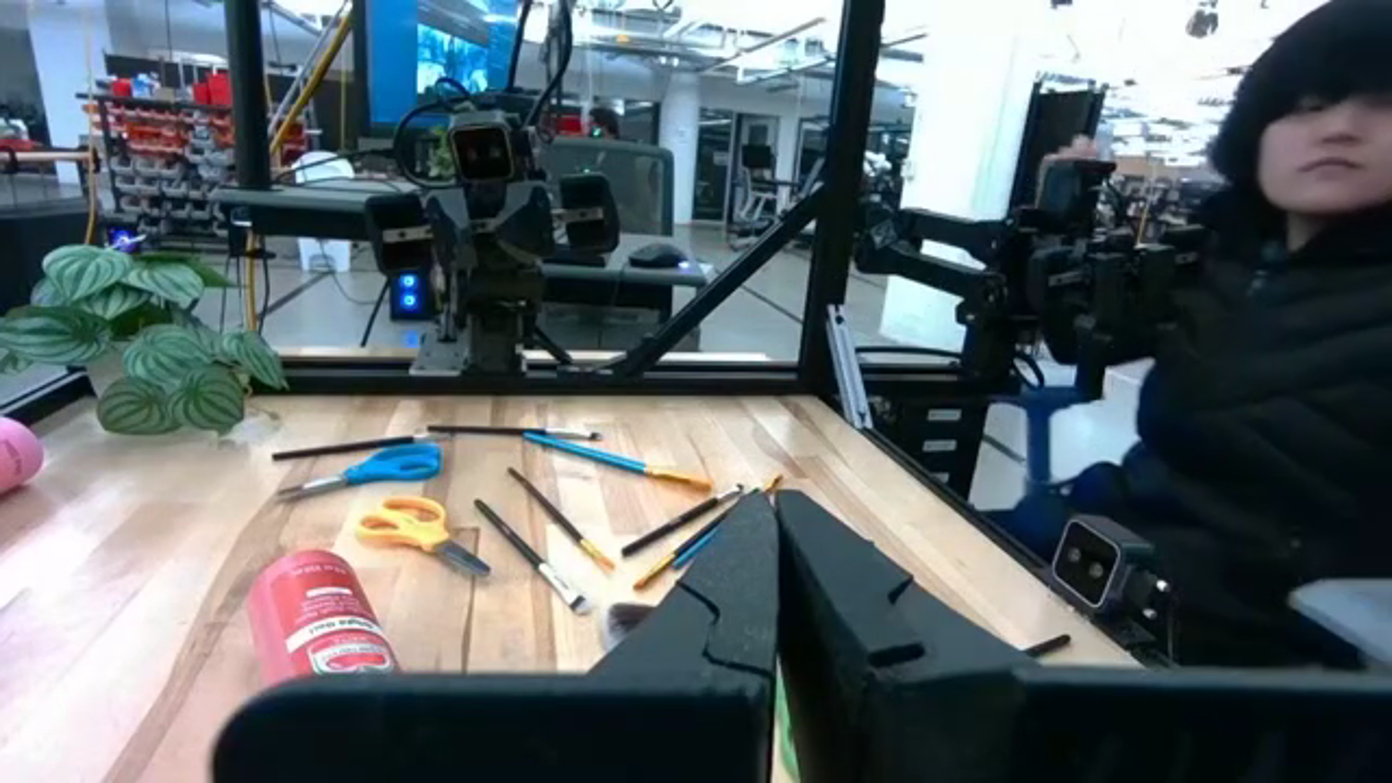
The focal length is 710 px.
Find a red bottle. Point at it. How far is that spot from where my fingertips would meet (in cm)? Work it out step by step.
Where the fingertips would meet: at (767, 521), depth ≈ 11.0 cm
Red bottle: at (316, 631), depth ≈ 28.8 cm
Forward = object depth − fingertip depth = 28.8 − 11.0 = 17.8 cm
Right of the fingertips ≈ -16.9 cm
Down from the fingertips ≈ 7.7 cm
Straight-line distance = √(forward² + right² + down²) = √(17.8² + (-16.9)² + 7.7²) = 25.7 cm
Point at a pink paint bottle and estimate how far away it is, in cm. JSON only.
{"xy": [22, 449], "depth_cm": 46.3}
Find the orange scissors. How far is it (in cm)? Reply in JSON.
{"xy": [403, 523], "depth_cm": 46.2}
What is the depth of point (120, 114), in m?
4.09
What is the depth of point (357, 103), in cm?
92.7
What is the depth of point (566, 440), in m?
0.63
